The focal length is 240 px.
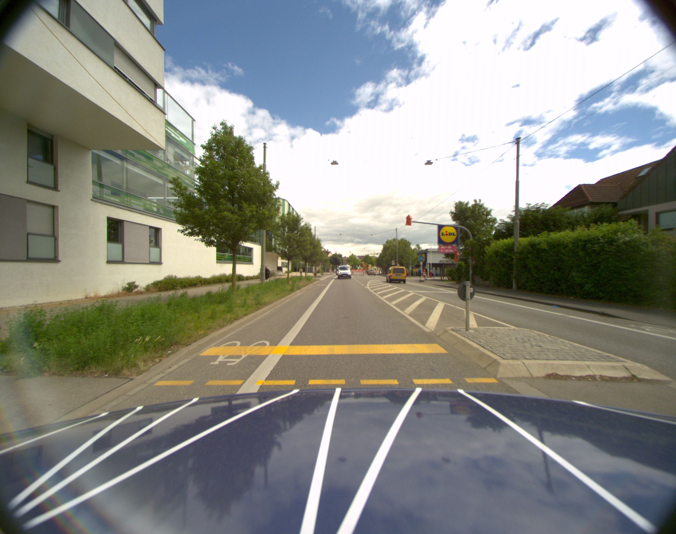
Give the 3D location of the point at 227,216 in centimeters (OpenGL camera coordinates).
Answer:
(-427, 202, -906)

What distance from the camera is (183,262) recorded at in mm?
17366

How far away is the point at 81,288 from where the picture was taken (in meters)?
10.6

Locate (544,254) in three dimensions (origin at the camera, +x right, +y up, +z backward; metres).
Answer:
(11.38, 0.82, -13.19)

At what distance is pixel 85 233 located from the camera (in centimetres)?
1072

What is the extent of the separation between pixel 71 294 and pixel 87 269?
49.5 inches

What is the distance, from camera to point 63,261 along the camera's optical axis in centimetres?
988

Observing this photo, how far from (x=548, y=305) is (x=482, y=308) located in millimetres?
3958

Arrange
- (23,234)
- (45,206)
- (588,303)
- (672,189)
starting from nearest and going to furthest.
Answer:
(23,234) → (45,206) → (588,303) → (672,189)

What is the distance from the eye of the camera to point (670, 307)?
8.52 m

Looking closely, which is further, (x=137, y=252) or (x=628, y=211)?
(x=628, y=211)

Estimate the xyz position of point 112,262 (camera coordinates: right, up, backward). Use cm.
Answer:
(-1149, 36, -1200)

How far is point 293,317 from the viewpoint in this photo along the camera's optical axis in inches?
328

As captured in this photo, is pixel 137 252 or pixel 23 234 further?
pixel 137 252

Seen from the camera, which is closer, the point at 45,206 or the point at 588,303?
the point at 45,206

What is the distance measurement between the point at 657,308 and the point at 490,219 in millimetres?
24842

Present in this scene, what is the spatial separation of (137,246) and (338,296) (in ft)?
38.5

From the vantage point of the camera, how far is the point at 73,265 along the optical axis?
1025 cm

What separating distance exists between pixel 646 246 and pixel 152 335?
1603cm

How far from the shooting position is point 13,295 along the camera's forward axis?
837 cm

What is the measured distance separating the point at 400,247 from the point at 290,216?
37.4 m

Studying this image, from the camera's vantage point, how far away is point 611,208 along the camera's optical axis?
61.0 feet

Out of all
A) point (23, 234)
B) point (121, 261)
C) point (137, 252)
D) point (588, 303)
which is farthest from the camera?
point (137, 252)
